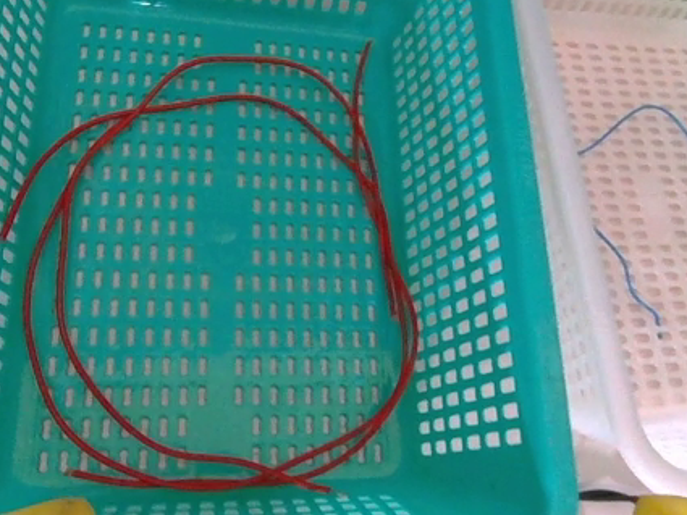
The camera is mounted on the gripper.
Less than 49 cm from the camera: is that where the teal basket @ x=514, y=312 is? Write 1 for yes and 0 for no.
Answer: 1
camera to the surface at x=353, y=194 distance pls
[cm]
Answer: 37.2 cm
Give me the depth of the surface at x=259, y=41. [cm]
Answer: 39.4 cm
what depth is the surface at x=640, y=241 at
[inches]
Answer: 15.7 in
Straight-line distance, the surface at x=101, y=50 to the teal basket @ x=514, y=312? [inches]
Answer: 10.9 in
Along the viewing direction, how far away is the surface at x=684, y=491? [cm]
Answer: 24.2 cm
